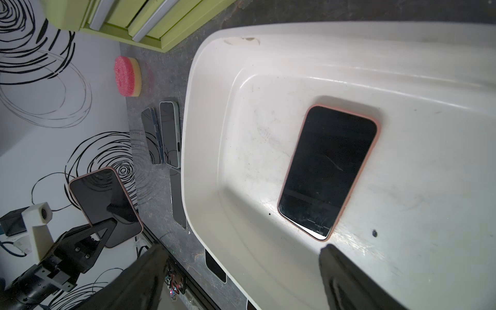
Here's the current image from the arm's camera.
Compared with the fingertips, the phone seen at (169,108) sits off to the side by 17.6 centimeters to the left.
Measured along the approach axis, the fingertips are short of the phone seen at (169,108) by 34.5 centimeters.
